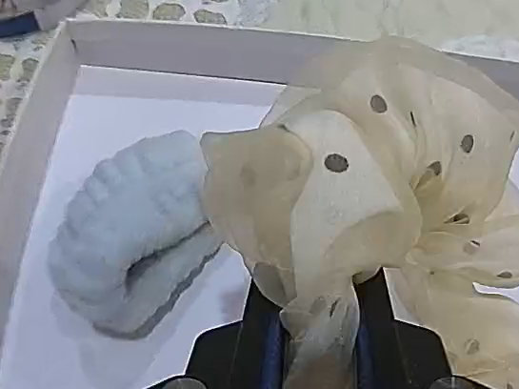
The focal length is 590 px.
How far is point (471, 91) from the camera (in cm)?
14.4
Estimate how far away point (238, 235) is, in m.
0.105
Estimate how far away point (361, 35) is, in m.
0.319
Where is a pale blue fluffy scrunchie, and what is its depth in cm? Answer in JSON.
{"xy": [129, 241], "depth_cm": 20.0}
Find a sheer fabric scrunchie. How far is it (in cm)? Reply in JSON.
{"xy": [397, 176], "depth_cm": 12.4}
